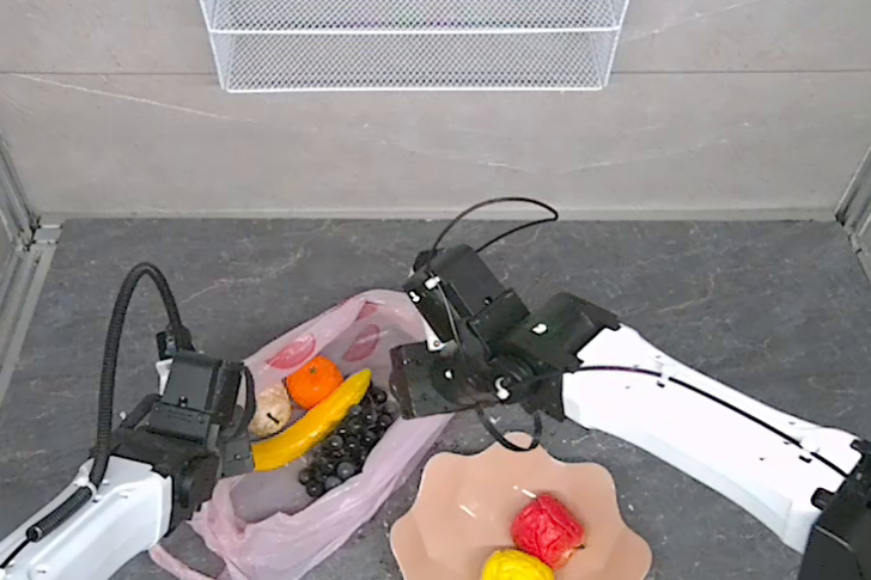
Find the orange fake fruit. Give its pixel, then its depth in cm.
(312, 380), 100.1 cm
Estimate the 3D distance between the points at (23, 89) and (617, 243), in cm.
81.0
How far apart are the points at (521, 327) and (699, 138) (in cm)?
65.9
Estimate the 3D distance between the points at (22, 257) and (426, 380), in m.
0.758
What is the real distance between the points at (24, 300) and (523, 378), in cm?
82.1
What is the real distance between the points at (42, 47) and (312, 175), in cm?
37.5
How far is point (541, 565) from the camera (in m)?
0.854
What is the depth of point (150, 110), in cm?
112.9
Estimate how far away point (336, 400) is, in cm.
99.0
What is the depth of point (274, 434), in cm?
98.6
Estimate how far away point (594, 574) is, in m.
0.888
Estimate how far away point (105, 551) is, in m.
0.556
